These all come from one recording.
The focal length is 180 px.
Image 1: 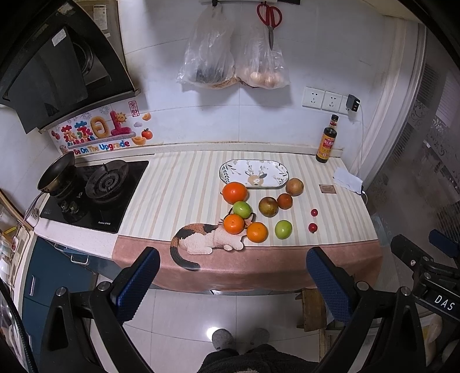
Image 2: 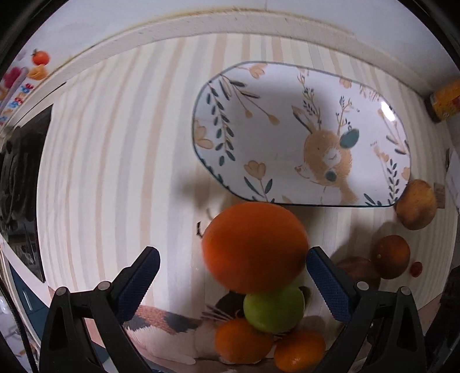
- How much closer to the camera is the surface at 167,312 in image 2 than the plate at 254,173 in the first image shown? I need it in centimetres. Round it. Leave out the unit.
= 55
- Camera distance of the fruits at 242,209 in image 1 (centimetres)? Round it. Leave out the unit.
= 56
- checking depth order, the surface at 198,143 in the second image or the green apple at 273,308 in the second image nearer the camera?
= green apple at 273,308 in the second image
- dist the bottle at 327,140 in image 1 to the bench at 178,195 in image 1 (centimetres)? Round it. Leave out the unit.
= 67
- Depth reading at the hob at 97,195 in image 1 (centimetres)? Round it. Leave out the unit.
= 63
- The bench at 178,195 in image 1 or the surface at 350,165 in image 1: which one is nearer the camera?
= bench at 178,195 in image 1
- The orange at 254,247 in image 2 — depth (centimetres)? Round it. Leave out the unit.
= 11
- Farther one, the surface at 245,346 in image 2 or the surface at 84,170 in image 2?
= surface at 84,170 in image 2
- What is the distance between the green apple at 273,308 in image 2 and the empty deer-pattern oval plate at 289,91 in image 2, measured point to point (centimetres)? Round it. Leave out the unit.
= 22
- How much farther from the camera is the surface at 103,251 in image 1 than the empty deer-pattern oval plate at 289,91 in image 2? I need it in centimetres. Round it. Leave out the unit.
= 31
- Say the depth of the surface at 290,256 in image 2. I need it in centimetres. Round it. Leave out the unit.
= 11
